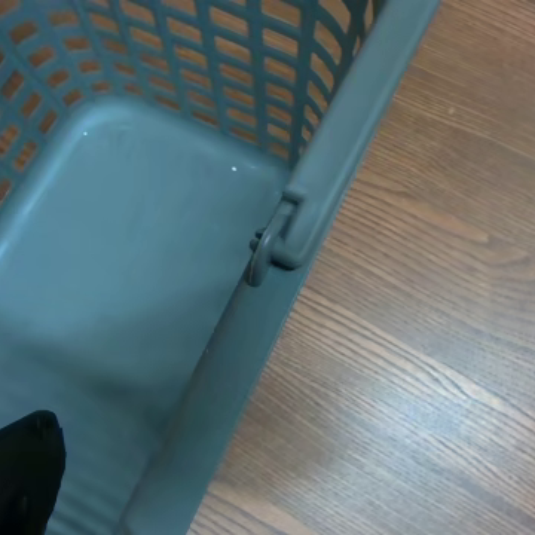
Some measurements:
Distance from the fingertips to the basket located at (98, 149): 39.7 centimetres.
